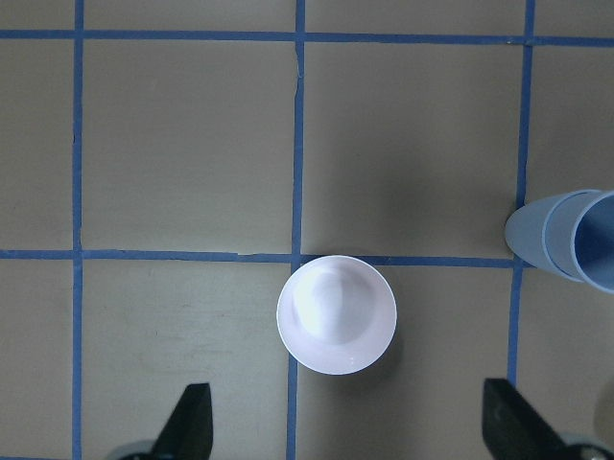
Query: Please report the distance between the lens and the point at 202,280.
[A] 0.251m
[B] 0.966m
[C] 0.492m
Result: C
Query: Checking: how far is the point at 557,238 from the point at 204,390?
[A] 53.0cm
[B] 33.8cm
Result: B
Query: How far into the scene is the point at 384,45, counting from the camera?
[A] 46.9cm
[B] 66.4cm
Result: A
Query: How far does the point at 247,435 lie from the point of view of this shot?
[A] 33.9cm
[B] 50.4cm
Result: B
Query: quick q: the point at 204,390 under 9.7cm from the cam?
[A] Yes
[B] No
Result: B
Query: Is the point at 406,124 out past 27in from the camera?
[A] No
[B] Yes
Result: A
